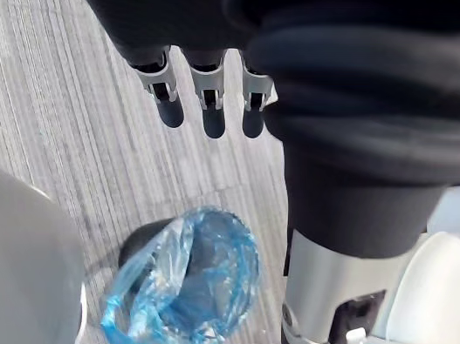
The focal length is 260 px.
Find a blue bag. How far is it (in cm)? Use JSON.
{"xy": [162, 327], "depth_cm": 36.0}
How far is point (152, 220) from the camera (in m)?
0.584
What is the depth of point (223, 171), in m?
0.717
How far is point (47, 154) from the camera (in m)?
0.478
